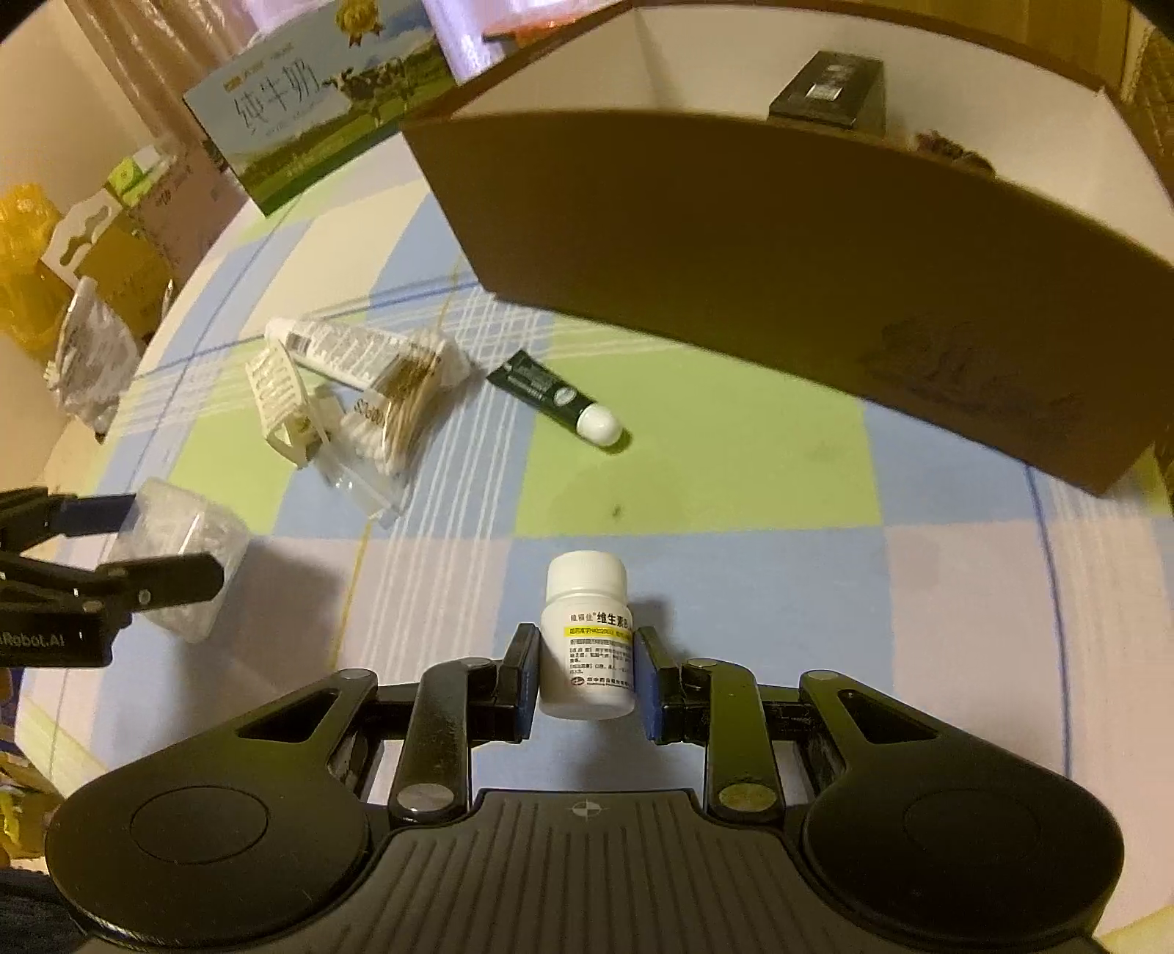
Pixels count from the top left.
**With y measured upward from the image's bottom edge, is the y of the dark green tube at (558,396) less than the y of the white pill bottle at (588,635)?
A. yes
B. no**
B

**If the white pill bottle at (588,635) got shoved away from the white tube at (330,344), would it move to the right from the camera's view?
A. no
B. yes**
B

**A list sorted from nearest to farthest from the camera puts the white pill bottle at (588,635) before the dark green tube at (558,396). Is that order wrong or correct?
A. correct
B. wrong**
A

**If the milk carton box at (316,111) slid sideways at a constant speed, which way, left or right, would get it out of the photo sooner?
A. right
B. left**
B

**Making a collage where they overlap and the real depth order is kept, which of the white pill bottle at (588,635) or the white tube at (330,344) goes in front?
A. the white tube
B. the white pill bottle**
B

